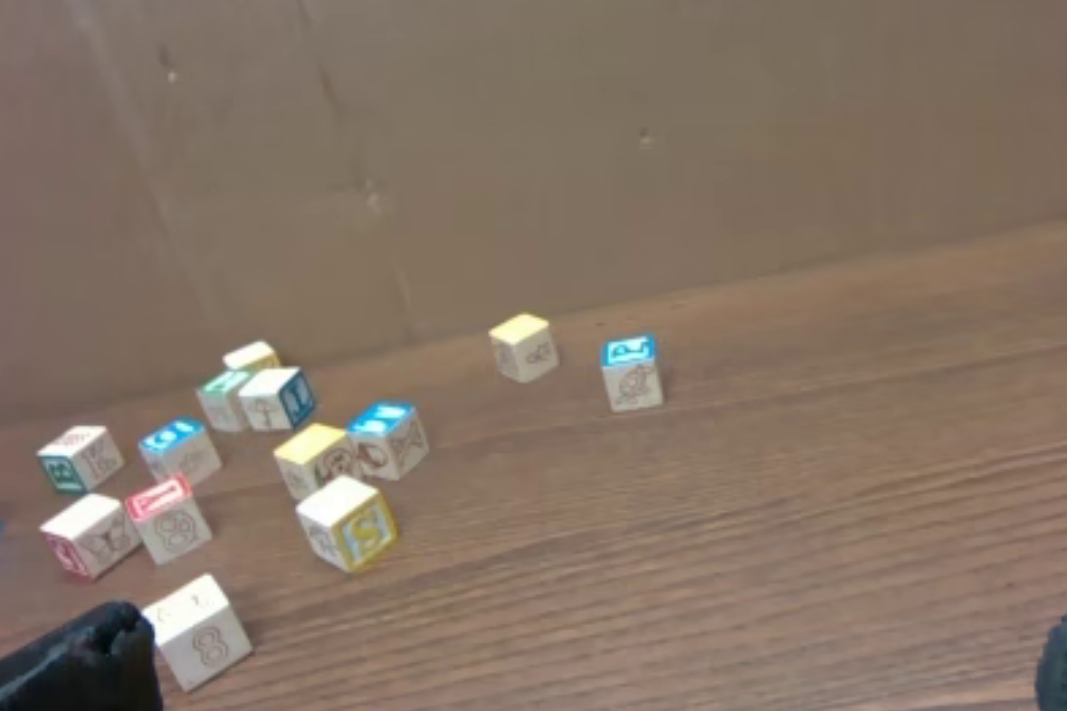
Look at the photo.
The letter cube seen at [93, 538] width?
4 cm.

In this picture, how far from the camera is the letter cube seen at [93, 538]?
45 cm.

